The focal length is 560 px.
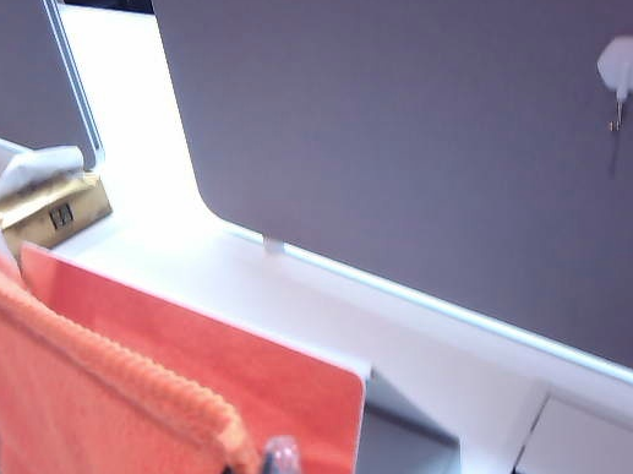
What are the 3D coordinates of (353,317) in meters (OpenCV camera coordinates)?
(0.035, 0.078, 0.536)

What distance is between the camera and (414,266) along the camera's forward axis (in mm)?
511

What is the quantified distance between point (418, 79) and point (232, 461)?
0.363 m

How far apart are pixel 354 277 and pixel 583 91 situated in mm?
299

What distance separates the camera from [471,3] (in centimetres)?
36.0

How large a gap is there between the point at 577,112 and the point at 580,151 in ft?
0.087

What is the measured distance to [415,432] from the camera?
0.423 metres

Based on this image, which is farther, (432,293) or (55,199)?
(55,199)

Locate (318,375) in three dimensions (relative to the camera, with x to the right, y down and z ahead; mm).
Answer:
(1, 47, 189)

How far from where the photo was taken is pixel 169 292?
1.937 feet

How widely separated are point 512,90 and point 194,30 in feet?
0.965

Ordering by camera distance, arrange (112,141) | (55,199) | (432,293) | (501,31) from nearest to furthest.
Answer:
(501,31) < (432,293) < (55,199) < (112,141)

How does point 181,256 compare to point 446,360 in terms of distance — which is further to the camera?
point 181,256

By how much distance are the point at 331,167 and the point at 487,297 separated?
17.8cm

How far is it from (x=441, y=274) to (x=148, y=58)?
1.030m

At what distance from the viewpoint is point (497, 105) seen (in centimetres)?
38.4

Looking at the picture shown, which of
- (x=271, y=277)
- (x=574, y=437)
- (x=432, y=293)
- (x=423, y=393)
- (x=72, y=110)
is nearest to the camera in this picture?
(x=574, y=437)

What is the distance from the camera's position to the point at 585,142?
364 mm

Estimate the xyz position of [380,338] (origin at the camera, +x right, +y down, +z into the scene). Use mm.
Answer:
(59, 94, 512)

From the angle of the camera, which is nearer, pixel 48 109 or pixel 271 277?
pixel 271 277

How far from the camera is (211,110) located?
560mm

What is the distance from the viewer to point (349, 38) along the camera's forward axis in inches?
16.68

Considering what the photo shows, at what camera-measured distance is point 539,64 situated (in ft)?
1.164
